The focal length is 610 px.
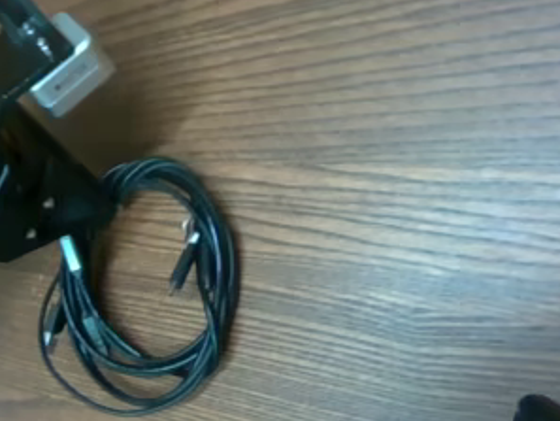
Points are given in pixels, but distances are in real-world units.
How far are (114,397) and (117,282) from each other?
7.2 cm

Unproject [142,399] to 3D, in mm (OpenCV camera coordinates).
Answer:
(-85, 116, 371)

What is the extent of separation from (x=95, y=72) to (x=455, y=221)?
19.7cm

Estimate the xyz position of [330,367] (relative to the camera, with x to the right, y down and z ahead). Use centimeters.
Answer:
(2.6, 8.4, 33.6)

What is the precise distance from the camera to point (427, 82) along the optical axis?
33.4 cm

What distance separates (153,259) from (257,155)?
0.306 ft

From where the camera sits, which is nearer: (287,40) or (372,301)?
(372,301)

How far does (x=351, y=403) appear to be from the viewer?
33.0 cm

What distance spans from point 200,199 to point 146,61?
0.11m

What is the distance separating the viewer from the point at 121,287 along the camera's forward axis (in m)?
0.39

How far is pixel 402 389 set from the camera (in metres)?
0.32

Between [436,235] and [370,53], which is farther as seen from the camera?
[370,53]

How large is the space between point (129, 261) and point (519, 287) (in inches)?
8.90

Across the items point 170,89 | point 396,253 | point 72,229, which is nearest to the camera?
point 396,253

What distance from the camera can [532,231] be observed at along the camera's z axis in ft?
1.01

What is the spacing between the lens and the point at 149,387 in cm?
37.2

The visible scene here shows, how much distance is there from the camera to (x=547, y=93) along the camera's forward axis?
313 millimetres

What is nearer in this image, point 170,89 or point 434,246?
point 434,246

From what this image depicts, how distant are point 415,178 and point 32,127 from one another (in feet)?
0.69

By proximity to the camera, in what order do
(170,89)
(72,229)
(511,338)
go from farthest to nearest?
(170,89), (72,229), (511,338)

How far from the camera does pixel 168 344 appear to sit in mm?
372

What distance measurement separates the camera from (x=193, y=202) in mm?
361

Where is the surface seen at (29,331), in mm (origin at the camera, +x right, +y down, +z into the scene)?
(-175, 84, 411)
